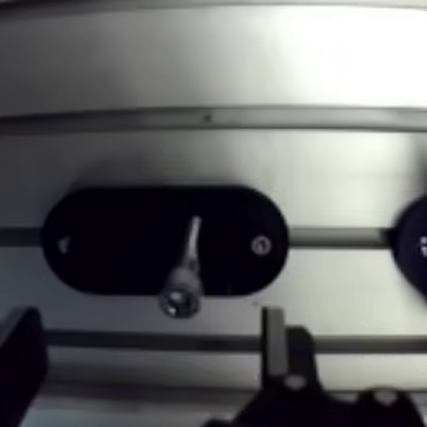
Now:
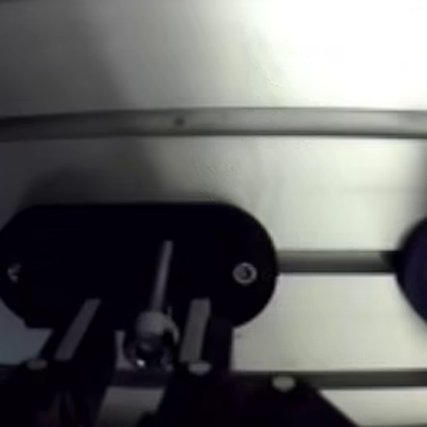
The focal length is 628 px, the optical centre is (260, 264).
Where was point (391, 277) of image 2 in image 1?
[388, 252]
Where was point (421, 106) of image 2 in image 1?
[410, 104]
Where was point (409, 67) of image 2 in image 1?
[400, 71]
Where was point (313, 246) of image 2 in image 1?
[320, 224]
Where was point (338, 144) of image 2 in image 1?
[340, 136]
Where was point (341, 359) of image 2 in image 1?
[346, 326]
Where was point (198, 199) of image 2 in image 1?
[221, 183]
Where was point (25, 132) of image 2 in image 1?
[75, 126]
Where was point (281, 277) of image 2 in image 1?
[292, 251]
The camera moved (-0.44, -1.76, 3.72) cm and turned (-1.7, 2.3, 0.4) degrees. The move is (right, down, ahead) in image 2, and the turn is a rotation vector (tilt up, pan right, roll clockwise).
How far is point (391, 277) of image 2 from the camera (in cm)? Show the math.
In image 1: (388, 252)
Lens distortion: small
With the camera's turn undone = (388, 252) rotated by (1.7, -2.3, -0.4) degrees = (362, 233)
Shift in y = 233 - 277 = -44 px
Pixels from centre = 233 - 264 = -31 px
Depth = (focal length · move down - pixels from centre · move ahead) / shift = (628 · (-1.76) - (-31) · 3.72) / (-44) = (-1105.28 - (-115.32)) / (-44) = -989.96 / (-44) = 22.5 cm
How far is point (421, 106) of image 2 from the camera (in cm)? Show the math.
In image 1: (410, 104)
Lens distortion: too large to triangulate
Depth ≈ 20.0 cm
